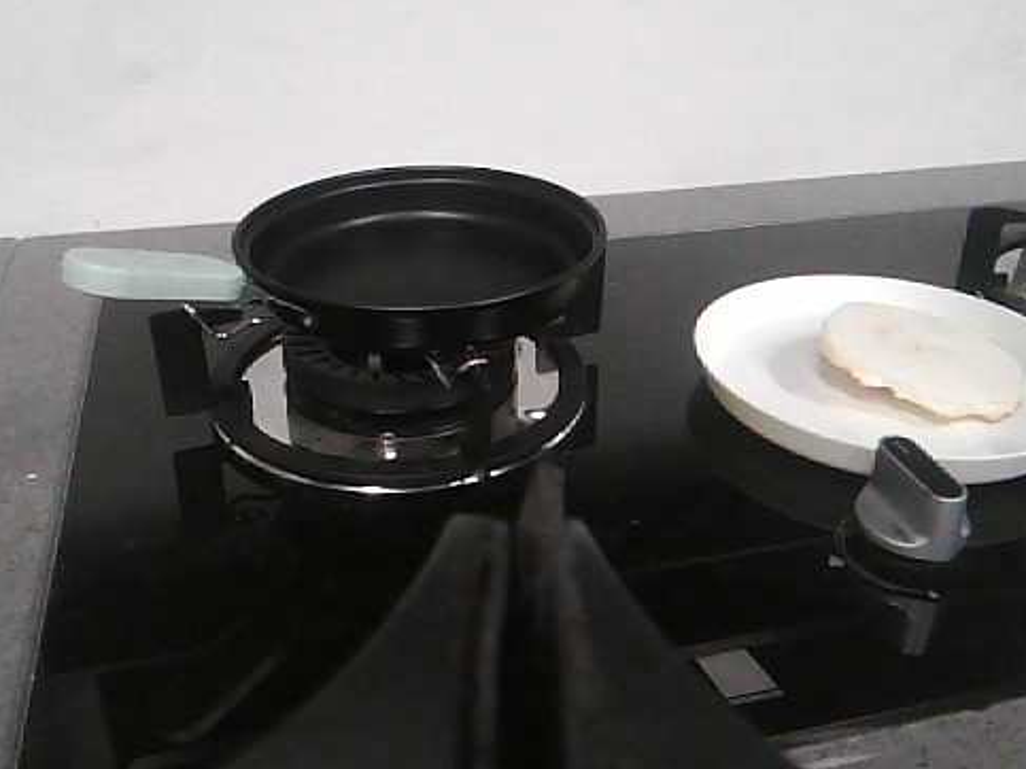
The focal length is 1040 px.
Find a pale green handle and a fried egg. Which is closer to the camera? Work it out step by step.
Pale green handle: pixel (143, 272), depth: about 37.8 cm
Fried egg: pixel (918, 362), depth: about 50.2 cm
Compare the depths: 37.8 < 50.2
Closer: pale green handle
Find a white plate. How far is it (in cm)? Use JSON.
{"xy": [761, 349], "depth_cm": 54.3}
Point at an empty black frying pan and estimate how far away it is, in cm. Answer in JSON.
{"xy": [421, 255], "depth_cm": 50.7}
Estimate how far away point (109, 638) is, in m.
0.357
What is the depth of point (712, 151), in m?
0.809
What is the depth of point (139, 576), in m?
0.385
